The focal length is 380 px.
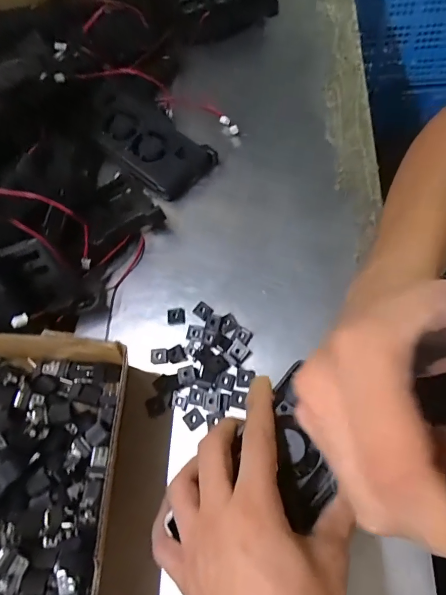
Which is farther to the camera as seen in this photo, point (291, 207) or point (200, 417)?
point (291, 207)

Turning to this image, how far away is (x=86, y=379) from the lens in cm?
28.4

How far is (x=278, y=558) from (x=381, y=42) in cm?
115.5

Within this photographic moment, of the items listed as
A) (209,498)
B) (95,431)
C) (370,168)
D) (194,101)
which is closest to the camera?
(209,498)

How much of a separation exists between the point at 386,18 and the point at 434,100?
23.9cm

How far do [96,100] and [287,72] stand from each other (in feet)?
0.687

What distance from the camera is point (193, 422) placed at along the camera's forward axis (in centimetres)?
28.7

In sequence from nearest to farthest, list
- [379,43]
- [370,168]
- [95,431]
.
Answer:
[95,431] → [370,168] → [379,43]

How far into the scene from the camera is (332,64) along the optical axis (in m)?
0.416

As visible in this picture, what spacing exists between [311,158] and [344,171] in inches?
1.38

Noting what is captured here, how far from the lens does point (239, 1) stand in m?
0.446

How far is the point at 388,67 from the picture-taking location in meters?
0.976

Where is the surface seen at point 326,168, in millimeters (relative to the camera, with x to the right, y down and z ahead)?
(99, -123, 362)

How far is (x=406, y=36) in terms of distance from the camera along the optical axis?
93.2cm

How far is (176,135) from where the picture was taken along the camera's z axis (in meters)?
0.377

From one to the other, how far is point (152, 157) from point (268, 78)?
162mm

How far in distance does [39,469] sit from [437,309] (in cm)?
25.4

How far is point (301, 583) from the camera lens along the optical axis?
17.4 cm

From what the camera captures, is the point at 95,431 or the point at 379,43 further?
the point at 379,43

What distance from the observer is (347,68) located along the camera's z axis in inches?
15.92

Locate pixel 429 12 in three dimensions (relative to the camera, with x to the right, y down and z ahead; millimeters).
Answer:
(486, -673, 885)

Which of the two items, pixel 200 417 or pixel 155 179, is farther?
pixel 155 179

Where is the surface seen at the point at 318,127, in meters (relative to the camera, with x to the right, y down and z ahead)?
(0.097, -0.172, 0.380)
